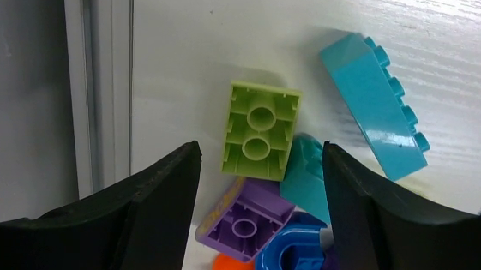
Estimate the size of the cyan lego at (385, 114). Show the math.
Actual size ≈ 6.9 cm
Edges: (343, 37), (417, 170)
Size in the image = √((417 - 343)² + (170 - 37)²) = 152 px
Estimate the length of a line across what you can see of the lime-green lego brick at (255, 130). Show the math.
Actual size ≈ 3.0 cm
Edges: (228, 126), (292, 136)
Size in the image = √((292 - 228)² + (136 - 126)²) = 65 px
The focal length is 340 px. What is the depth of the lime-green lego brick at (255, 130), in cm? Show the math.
Distance from the camera = focal length × actual size / size in the image = 340 × 3.0 / 65 = 15.7 cm
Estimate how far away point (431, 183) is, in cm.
19.6
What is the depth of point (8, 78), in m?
0.19
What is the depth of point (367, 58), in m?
0.13
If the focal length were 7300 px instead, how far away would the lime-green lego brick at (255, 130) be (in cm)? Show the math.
Distance from the camera = focal length × actual size / size in the image = 7300 × 3.0 / 65 = 336.9 cm
